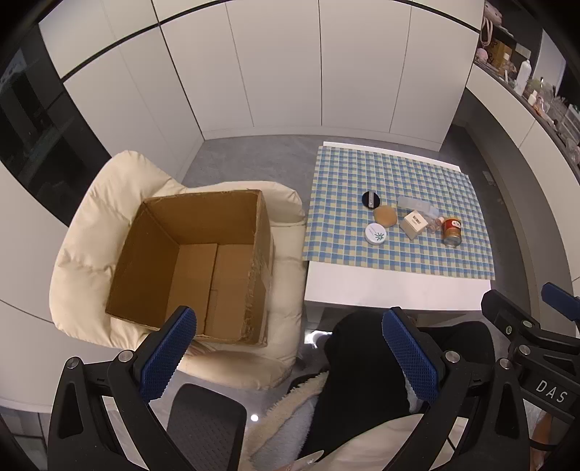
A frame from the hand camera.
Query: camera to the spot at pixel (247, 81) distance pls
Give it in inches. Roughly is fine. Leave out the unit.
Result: 42
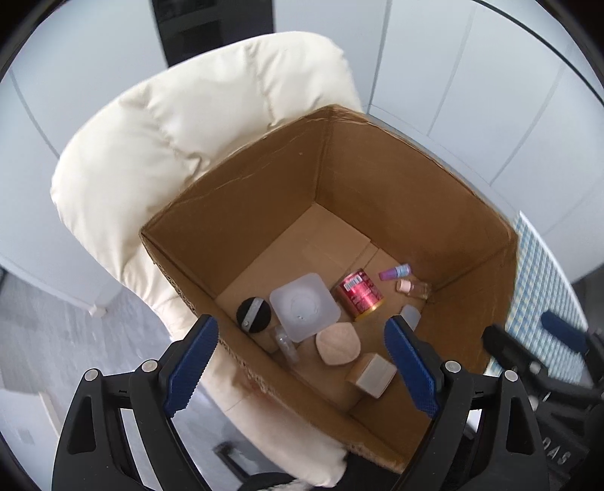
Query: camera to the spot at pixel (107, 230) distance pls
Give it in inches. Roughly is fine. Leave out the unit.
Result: 8
